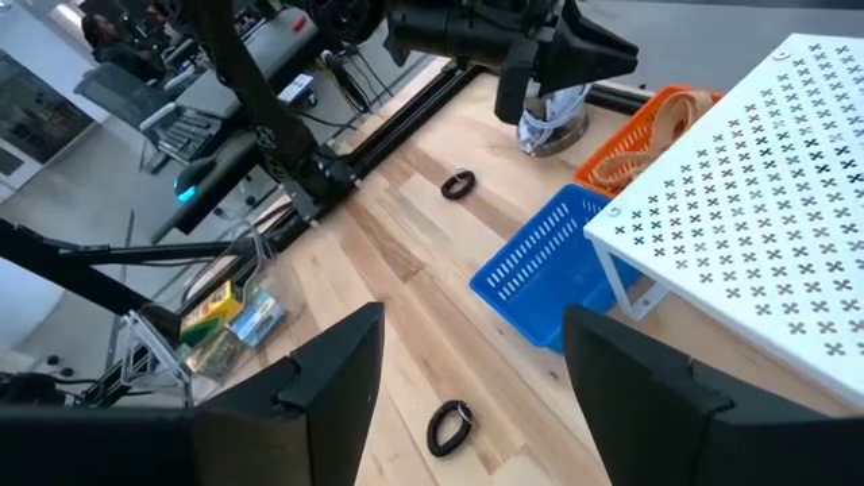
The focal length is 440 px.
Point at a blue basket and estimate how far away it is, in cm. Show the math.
Position in the image: (544, 276)
Edge pixels: (523, 227), (607, 311)
Size in the image = sqrt((607 - 523)^2 + (311 - 227)^2) = 119 px
Real size: about 11.7 cm
Distance = focal length * real size / size in the image = 440 * 11.7 / 119 = 43.3 cm
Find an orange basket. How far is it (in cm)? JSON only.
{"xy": [631, 139], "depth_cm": 47.6}
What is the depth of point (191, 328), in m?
0.657
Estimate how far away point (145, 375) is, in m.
0.737
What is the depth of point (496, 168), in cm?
63.1
